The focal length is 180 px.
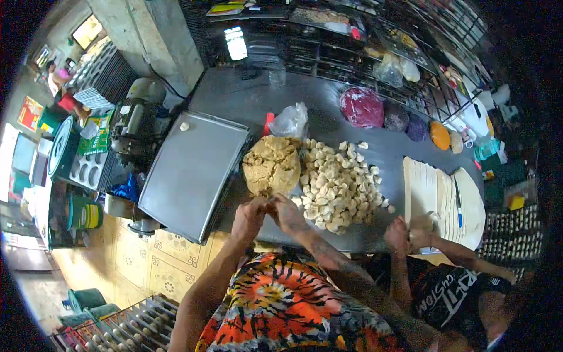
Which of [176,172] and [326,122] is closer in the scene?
[176,172]

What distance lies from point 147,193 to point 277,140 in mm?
565

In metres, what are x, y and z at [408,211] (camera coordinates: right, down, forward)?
(0.573, 0.138, 0.603)

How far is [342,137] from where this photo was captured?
720 mm

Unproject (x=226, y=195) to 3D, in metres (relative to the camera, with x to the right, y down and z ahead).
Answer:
(-0.180, 0.061, 0.671)

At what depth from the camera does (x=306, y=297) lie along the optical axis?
28.2 cm

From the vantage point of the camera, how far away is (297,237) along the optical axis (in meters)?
0.459

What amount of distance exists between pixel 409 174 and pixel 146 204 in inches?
44.47

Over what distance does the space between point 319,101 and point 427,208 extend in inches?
27.65

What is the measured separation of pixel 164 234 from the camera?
4.259ft

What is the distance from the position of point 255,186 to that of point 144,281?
1.683 metres

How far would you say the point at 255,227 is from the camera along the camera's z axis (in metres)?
0.468

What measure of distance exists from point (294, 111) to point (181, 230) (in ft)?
2.158

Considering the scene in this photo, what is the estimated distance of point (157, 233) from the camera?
128.0 centimetres

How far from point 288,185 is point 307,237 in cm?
22.8

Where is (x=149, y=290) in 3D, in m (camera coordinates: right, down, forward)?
(-1.224, 1.094, 1.204)

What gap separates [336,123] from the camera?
2.384 feet

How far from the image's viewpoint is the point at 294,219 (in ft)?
1.526

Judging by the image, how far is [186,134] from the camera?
65.1 cm
